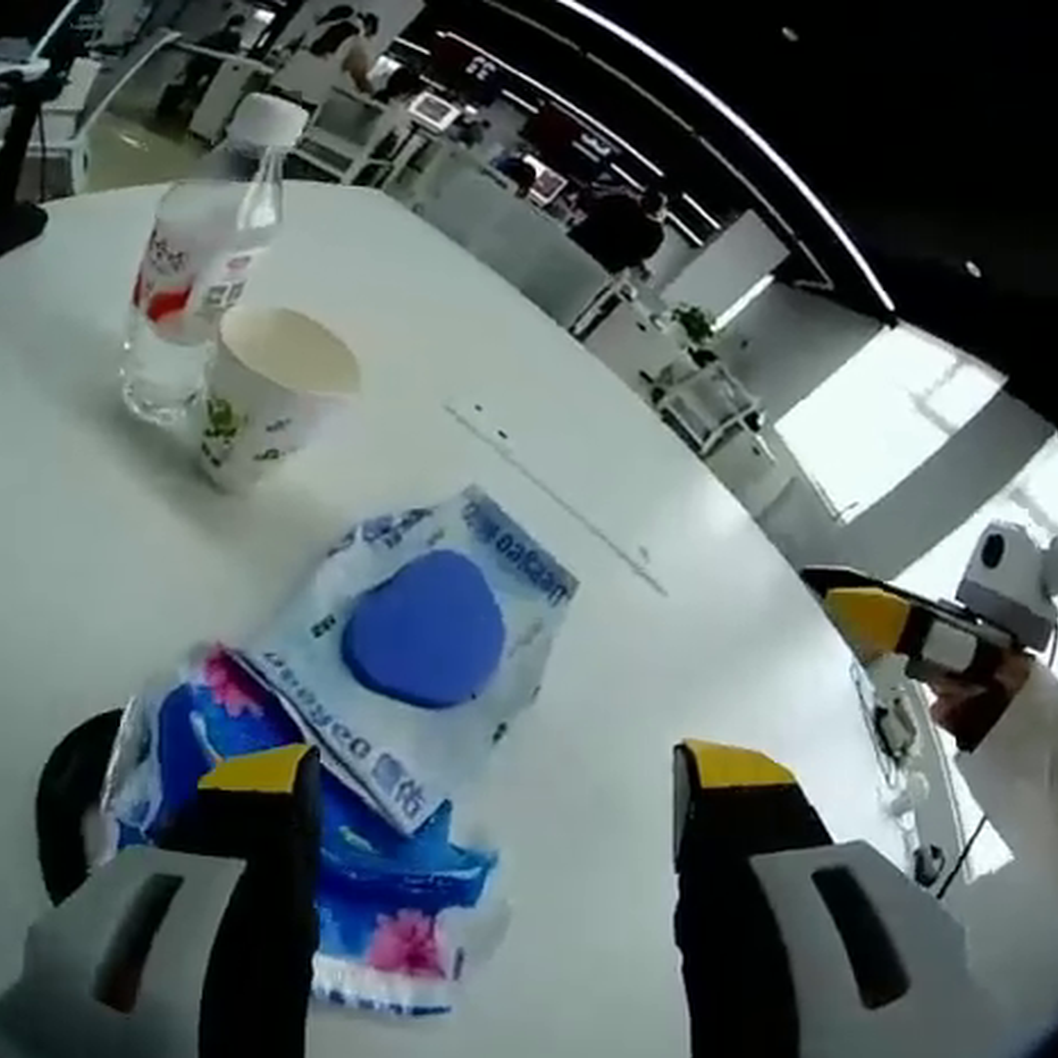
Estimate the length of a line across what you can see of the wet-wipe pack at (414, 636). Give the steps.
Real size ≈ 12.5 cm
Endpoints: (328, 555), (510, 726)
Size in pixels = √((510 − 328)² + (726 − 555)²) = 250 px
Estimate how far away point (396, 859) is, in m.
0.133
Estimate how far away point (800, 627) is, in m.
0.811
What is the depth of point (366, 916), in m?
0.120
